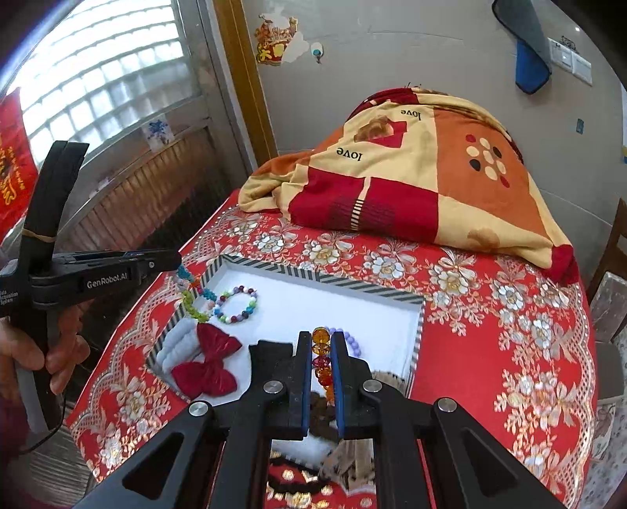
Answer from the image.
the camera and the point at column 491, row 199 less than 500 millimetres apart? Yes.
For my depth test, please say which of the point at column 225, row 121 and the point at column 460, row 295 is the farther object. point at column 225, row 121
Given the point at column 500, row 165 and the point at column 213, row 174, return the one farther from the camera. point at column 213, row 174
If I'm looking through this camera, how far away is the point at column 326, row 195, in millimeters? 444
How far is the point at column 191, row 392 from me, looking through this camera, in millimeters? 241
